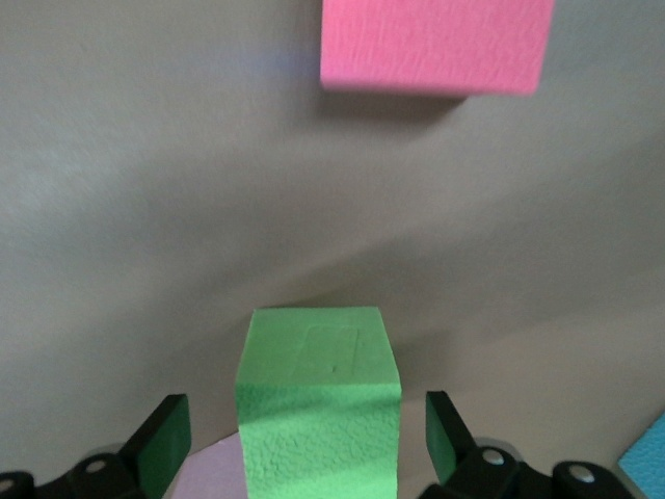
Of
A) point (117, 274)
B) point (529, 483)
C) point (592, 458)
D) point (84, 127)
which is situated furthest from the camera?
point (592, 458)

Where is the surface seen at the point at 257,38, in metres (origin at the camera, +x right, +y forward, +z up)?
(-0.030, 0.156, 0.083)

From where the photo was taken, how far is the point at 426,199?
17.8 centimetres

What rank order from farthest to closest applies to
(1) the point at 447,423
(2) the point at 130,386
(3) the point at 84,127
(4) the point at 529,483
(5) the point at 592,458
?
(5) the point at 592,458, (2) the point at 130,386, (3) the point at 84,127, (1) the point at 447,423, (4) the point at 529,483

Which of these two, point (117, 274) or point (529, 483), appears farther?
point (117, 274)

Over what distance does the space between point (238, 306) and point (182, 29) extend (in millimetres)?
120

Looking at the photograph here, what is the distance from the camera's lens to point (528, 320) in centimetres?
19.9

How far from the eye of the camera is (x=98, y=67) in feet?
0.521

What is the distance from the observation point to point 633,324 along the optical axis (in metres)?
0.200

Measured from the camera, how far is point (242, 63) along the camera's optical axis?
159mm

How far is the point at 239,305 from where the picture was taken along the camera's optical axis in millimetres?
193

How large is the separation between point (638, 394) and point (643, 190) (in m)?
0.113

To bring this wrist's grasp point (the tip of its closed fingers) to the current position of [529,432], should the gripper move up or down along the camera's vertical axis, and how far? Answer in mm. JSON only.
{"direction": "down", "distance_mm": 41}

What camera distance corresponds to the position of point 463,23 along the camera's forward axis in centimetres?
10.0

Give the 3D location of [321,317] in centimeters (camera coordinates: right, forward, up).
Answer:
(-0.6, 18.3, -3.0)

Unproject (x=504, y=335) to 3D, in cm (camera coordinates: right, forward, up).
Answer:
(8.5, 20.1, -4.2)

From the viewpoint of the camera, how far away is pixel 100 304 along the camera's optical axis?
0.630 ft

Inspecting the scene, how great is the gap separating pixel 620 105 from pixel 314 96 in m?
0.128

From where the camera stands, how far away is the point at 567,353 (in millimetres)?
205

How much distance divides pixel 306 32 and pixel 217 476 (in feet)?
0.747

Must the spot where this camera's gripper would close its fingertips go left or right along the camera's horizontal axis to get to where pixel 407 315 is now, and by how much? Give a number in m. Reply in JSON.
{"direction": "right", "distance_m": 0.046}

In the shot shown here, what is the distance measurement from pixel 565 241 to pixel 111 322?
0.220 m

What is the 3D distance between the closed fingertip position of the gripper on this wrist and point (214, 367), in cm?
6.5

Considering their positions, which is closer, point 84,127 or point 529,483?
point 529,483

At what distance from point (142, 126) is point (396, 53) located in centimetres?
11.5

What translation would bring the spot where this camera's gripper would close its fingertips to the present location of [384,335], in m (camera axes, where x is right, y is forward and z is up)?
(0.031, 0.002, 0.025)

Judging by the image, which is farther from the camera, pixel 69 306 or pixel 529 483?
pixel 69 306
